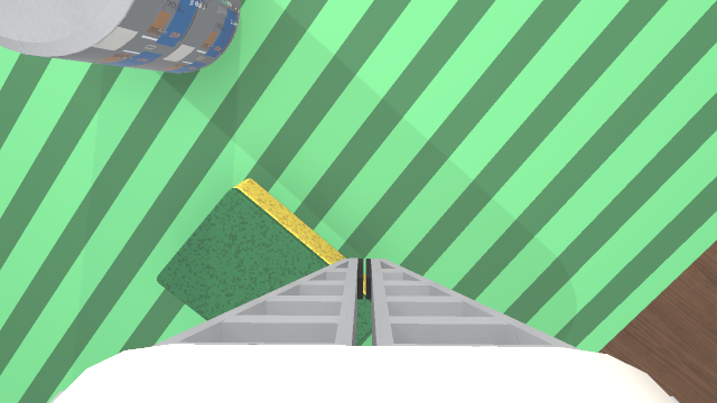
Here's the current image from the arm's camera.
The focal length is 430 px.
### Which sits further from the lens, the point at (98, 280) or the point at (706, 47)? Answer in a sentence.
Between the point at (706, 47) and the point at (98, 280), the greater distance from the camera belongs to the point at (98, 280).

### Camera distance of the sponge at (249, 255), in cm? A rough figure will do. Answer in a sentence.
The distance from the camera to the sponge at (249, 255) is 24 cm.

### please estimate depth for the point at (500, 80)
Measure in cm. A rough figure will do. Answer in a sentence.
The camera's distance to the point at (500, 80) comes out to 24 cm.

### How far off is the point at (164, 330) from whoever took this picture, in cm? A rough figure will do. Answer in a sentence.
The range from the camera to the point at (164, 330) is 29 cm.

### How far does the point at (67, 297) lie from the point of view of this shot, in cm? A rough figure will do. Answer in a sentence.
Looking through the camera, the point at (67, 297) is about 29 cm away.

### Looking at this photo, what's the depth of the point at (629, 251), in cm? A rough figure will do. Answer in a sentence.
From the viewpoint of this photo, the point at (629, 251) is 26 cm away.

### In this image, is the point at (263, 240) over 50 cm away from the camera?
no

